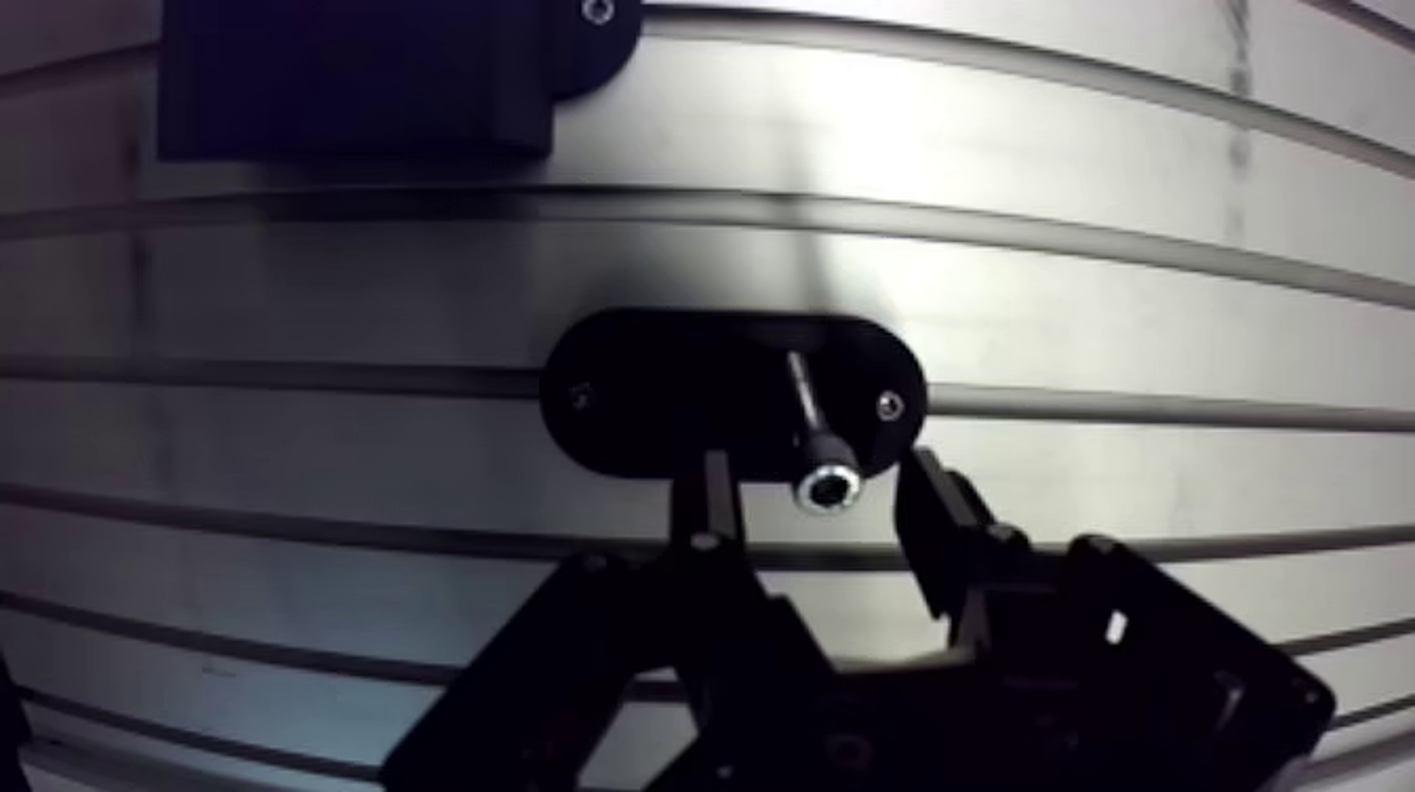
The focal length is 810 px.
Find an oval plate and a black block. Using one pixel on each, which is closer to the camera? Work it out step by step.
Oval plate: pixel (643, 390), depth: about 21.0 cm
Black block: pixel (356, 87), depth: about 13.3 cm
Comparison: 13.3 < 21.0
Closer: black block
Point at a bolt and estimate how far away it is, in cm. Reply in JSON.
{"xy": [813, 439], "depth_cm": 17.8}
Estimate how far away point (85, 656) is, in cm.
24.9
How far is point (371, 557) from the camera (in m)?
0.24
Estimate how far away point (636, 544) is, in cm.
23.6
